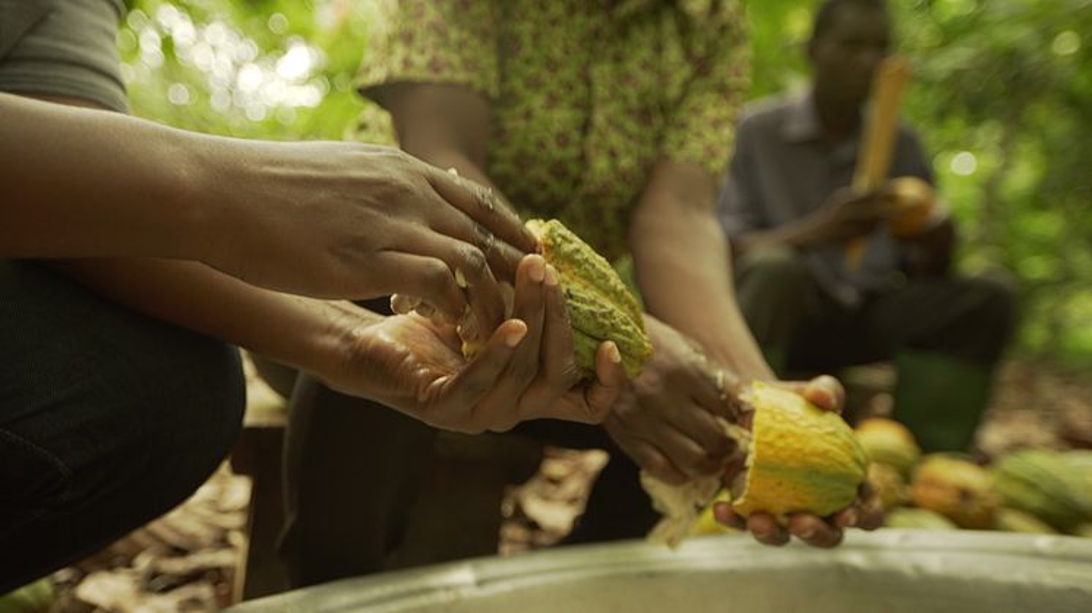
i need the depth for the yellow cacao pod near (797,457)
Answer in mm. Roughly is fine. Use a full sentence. From the lens, the yellow cacao pod near (797,457) is about 882 mm away.
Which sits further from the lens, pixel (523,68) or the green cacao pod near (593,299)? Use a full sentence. Of the green cacao pod near (593,299) and pixel (523,68), the more remote from the camera is pixel (523,68).
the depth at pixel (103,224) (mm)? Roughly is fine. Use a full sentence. Relative to the camera, pixel (103,224) sits at a depth of 639 mm.
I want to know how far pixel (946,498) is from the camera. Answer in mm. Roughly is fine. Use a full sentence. In this image, the depth of pixel (946,498) is roughly 1258 mm.
